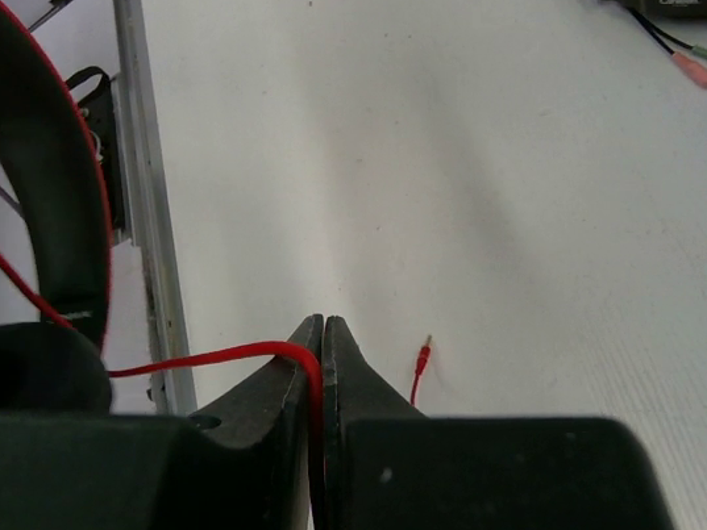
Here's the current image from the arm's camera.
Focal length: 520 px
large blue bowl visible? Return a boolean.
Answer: False
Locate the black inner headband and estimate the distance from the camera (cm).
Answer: (44, 171), 22.1 centimetres
